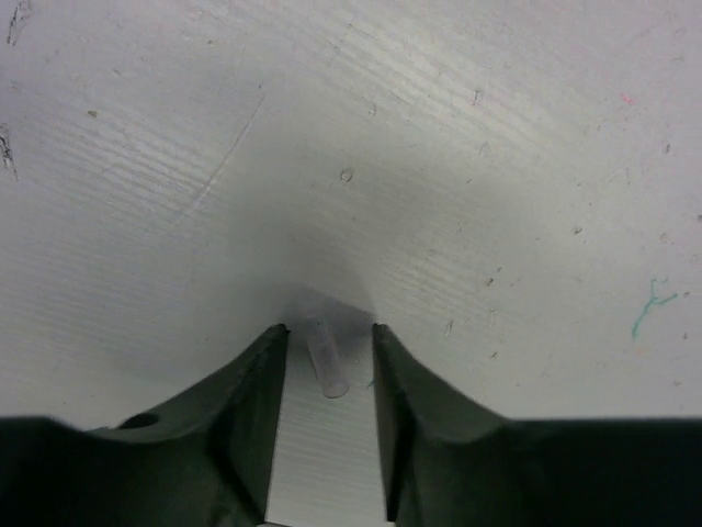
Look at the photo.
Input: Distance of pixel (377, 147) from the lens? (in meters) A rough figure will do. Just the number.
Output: 0.13
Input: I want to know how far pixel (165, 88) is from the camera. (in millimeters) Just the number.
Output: 120
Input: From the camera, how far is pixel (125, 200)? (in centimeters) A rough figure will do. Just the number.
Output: 13
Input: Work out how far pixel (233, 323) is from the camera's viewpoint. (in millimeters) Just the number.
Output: 147
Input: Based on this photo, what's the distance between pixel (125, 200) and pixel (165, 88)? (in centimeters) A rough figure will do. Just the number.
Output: 4
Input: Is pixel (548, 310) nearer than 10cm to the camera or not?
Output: no
